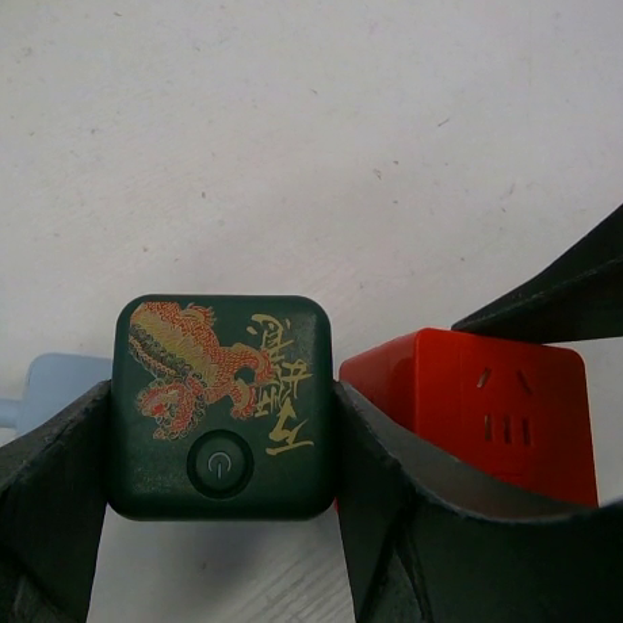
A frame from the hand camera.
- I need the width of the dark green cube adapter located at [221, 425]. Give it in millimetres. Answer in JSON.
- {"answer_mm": 54}
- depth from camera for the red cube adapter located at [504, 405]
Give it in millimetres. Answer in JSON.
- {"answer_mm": 150}
